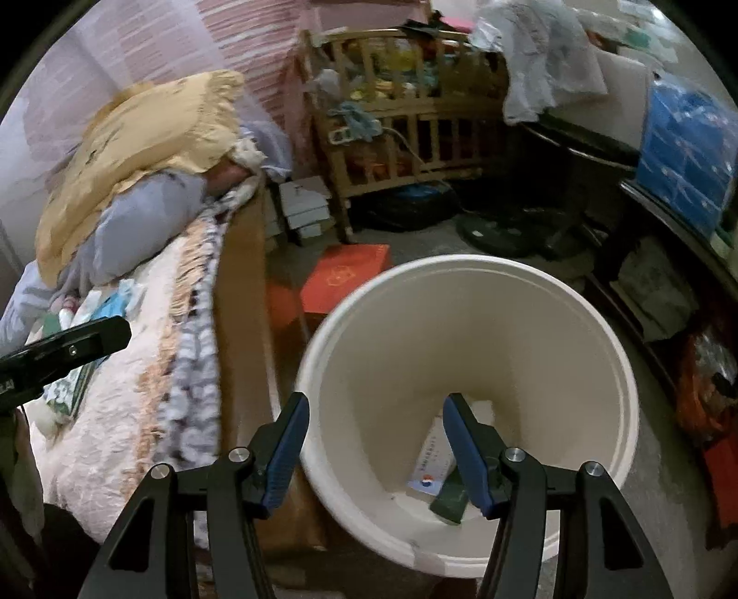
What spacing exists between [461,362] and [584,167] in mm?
963

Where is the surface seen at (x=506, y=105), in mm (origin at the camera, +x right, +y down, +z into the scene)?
(391, -642, 567)

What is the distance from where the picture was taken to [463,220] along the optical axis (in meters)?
1.055

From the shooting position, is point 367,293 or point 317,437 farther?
point 367,293

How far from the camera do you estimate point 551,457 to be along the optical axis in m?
0.247

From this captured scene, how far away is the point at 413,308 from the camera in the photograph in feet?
0.916

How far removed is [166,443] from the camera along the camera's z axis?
16.2 centimetres

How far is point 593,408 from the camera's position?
188mm

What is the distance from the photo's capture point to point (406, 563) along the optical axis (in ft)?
0.372

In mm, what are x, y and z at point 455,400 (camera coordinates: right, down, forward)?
(33, 29, 107)

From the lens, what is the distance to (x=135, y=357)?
0.240 metres

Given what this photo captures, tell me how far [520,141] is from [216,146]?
1.013 m

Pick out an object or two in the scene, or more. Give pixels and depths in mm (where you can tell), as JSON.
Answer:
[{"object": "green wrapper", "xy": [450, 495]}, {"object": "white medicine box", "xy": [431, 466]}, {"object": "red box", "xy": [345, 275], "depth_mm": 812}, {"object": "wooden crib", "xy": [405, 134], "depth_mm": 832}, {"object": "white round trash bin", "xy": [543, 322], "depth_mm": 251}]

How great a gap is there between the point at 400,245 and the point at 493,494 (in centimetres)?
105.1

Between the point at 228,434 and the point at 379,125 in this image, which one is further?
the point at 379,125

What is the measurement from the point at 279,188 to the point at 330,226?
347mm

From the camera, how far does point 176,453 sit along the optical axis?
0.508 feet

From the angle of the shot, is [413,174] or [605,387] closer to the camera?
[605,387]
